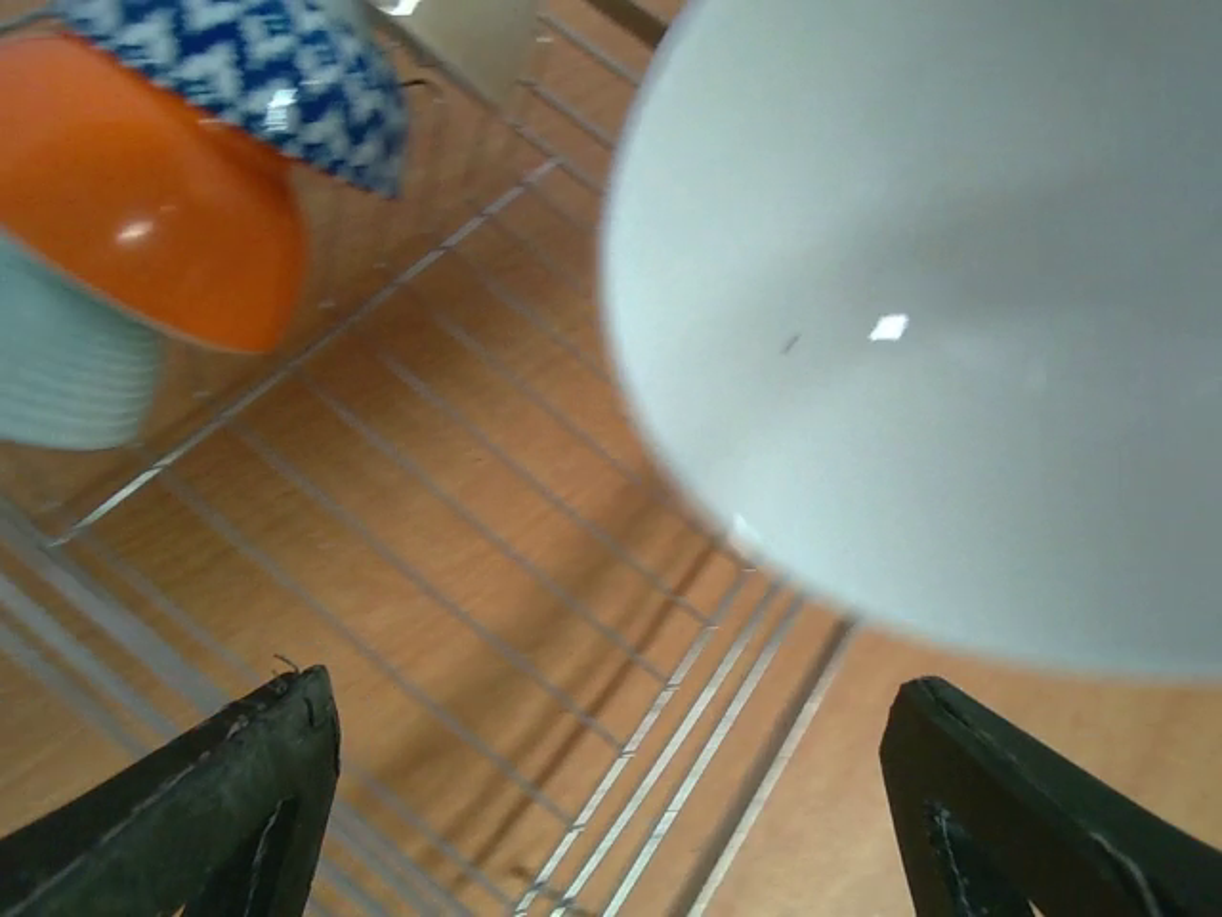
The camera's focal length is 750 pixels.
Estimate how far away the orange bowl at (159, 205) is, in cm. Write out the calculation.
Physical size ≈ 5.8 cm
Opposite edges: (86, 285), (190, 105)
Apparent size = sqrt((190 - 86)^2 + (285 - 105)^2) = 208 px
Depth = focal length * physical size / apparent size = 750 * 5.8 / 208 = 20.9 cm
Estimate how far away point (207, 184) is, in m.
0.210
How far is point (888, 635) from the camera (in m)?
0.337
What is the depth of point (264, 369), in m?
0.314
